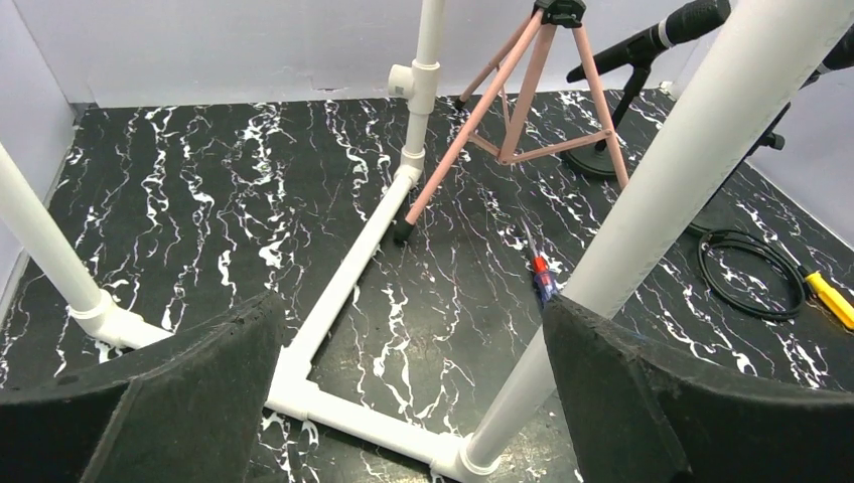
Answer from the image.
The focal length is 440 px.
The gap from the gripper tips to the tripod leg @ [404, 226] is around 40 centimetres.
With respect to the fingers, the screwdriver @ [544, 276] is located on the right.
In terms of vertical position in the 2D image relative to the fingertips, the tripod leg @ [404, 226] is further up.
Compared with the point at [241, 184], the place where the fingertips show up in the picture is lower.
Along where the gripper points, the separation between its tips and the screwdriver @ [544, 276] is 23 centimetres.
